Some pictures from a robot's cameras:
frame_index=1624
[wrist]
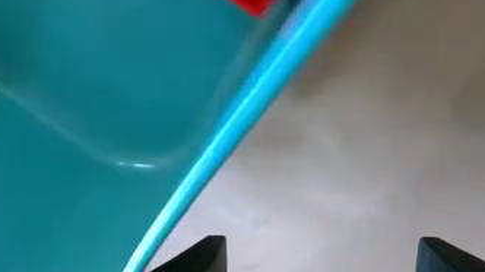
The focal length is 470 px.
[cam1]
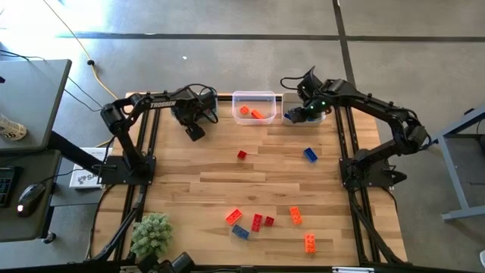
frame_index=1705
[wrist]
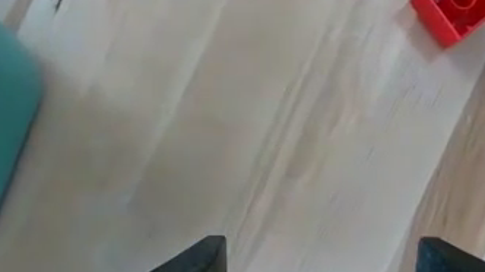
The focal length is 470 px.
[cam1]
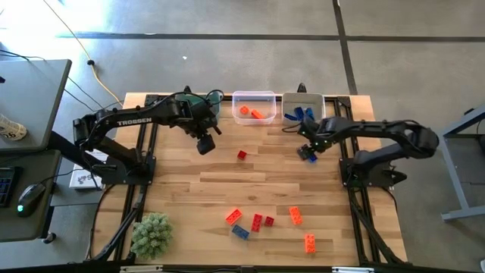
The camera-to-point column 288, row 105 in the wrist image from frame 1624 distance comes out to 5.6 inches.
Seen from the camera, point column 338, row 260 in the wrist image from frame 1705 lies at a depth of 9.3 inches.
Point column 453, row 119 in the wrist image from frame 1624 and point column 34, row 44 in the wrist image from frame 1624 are 5.3 inches apart.
